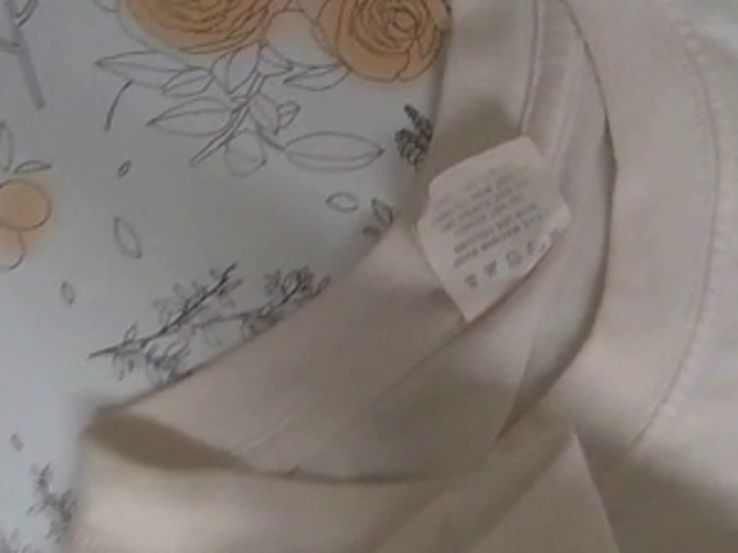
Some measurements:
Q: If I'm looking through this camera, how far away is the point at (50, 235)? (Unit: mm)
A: Approximately 207 mm
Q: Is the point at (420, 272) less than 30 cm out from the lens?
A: Yes
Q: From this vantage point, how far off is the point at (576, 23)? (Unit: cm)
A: Approximately 21.2 cm
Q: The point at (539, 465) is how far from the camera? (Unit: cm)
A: Approximately 20.0 cm
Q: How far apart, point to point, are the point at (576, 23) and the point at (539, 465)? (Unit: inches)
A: Approximately 3.7 in
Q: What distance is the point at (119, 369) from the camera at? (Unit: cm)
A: Approximately 20.6 cm
